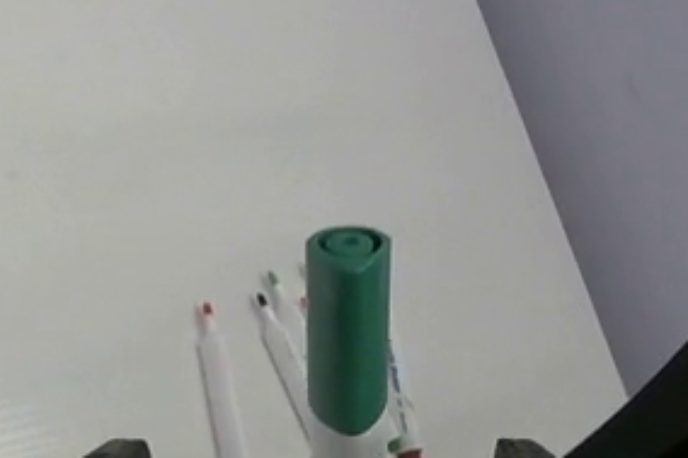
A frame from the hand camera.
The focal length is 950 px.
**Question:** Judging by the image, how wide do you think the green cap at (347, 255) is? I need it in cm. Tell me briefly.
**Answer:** About 1.1 centimetres across.

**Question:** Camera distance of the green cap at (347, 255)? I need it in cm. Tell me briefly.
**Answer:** 12.9 centimetres, roughly.

